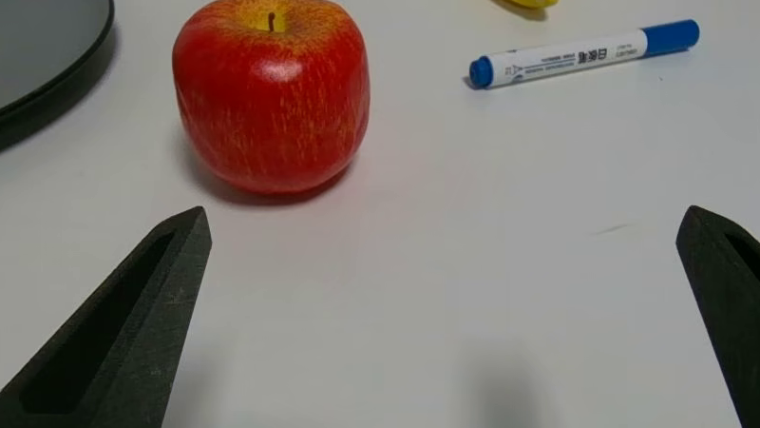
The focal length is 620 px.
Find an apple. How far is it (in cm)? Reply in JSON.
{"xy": [272, 84], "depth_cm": 21.6}
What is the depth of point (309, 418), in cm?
19.3
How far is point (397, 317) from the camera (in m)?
0.222
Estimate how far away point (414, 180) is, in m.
0.274
